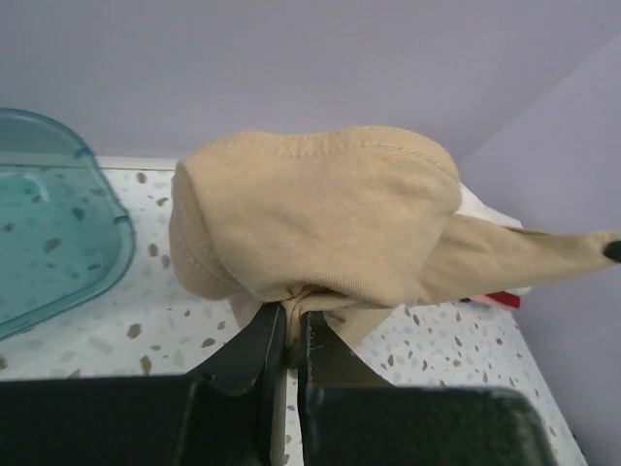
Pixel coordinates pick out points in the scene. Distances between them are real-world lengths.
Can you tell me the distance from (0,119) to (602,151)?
3.161 ft

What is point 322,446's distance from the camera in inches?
1.20

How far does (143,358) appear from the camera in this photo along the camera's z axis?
444 millimetres

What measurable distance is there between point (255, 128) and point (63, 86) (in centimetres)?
26.6

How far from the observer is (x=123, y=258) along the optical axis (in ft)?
1.334

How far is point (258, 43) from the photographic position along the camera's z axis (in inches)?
18.71

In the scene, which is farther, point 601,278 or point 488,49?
point 601,278

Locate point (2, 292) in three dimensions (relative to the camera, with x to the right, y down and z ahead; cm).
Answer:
(-34.2, 6.1, 40.6)

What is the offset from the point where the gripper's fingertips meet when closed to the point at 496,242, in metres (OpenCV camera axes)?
(0.183, -0.018, 0.219)

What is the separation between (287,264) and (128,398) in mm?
87

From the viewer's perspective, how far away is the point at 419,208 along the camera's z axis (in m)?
0.132

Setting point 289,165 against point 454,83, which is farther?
point 454,83

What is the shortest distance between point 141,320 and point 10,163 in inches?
9.55

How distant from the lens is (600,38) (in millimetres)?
707

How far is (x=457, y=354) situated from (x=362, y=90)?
1.643 feet

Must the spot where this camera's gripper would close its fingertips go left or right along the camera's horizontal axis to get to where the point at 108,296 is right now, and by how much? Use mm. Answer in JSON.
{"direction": "left", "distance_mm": 246}

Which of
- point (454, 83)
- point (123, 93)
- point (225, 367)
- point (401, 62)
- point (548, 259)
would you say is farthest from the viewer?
point (454, 83)

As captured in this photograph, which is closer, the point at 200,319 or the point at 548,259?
the point at 548,259

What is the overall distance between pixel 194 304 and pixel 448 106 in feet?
1.983

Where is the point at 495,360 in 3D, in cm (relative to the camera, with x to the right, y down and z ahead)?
(35.2, 24.5, 74.0)

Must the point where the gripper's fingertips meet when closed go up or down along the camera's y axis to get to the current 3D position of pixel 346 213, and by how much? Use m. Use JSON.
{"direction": "up", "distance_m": 0.032}

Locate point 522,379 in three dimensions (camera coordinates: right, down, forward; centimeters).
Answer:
(41.4, 28.7, 75.3)

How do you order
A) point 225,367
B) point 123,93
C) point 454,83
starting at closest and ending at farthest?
point 225,367 → point 123,93 → point 454,83

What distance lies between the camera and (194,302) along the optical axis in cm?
50.4

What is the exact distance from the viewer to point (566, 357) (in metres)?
0.801

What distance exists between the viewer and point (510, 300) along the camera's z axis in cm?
73.1

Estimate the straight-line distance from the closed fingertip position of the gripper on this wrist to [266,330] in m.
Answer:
0.048
